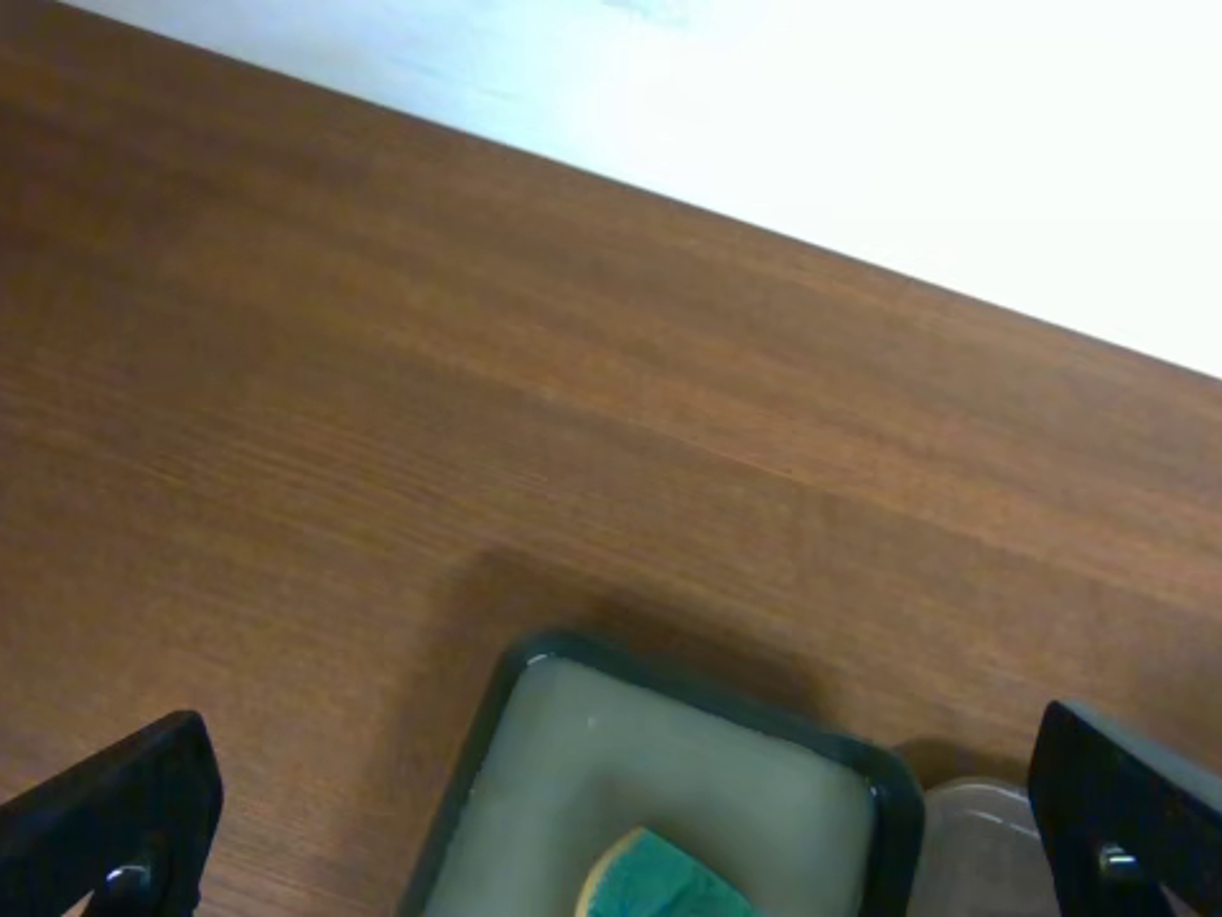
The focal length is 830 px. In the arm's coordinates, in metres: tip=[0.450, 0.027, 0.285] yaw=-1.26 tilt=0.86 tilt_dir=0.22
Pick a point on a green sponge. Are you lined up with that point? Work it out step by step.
Green sponge: pixel (647, 880)
Where the gripper would land if lowered straight down: (559, 794)
Gap right in the image ≈ 0.036 m
Gap up in the image ≈ -0.032 m
Image right, in the arm's axes = (cos(yaw), sin(yaw)) = (cos(-1.26), sin(-1.26)) = (0.306, -0.952)
Image up, in the arm's axes = (-sin(yaw), cos(yaw)) = (0.952, 0.306)
Move = gap right × image right + gap up × image up = 0.036 × (0.306, -0.952) + (-0.032) × (0.952, 0.306) = (-0.019, -0.044) m
New position = tip + move = (0.450, 0.027) + (-0.019, -0.044) = (0.431, -0.017) m
Length of the move = √((-0.019)² + (-0.044)²) = 0.048 m
Lined up (within 0.02 m)? 0.048 ≥ 0.02, so no
